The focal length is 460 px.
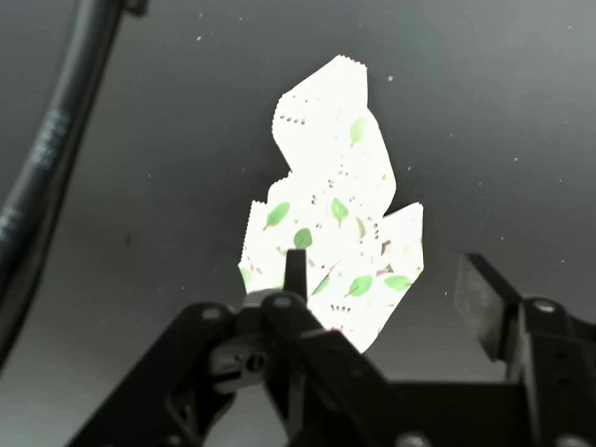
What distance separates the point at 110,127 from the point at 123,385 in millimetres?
258

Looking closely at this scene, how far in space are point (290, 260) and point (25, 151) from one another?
0.26 meters

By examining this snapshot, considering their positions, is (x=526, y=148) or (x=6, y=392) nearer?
(x=526, y=148)

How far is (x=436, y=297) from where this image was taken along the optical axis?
0.35 meters

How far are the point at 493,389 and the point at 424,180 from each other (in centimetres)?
23.6

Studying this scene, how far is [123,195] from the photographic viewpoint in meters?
0.33

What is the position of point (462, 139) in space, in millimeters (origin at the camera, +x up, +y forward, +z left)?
(56, 304, -110)

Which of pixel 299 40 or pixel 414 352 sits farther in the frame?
pixel 414 352

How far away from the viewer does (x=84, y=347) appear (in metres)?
0.38

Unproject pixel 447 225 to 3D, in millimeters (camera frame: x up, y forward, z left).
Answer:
(-1, 327, -108)

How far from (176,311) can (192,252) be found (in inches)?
2.18

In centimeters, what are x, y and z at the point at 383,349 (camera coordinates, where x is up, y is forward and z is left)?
(-10.2, 36.9, -6.9)

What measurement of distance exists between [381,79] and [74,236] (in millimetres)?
249

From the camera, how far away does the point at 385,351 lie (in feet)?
1.22

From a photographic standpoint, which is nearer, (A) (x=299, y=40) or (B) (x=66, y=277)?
(A) (x=299, y=40)

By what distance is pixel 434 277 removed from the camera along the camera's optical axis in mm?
343

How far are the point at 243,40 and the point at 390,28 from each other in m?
0.09

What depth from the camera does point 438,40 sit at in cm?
28.2

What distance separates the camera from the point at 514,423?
0.08m

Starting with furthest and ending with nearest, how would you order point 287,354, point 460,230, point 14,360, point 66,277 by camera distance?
point 14,360, point 66,277, point 460,230, point 287,354

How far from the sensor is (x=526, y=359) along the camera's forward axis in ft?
0.32

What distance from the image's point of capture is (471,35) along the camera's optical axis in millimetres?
280

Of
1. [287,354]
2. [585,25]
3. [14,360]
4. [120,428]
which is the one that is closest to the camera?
[120,428]
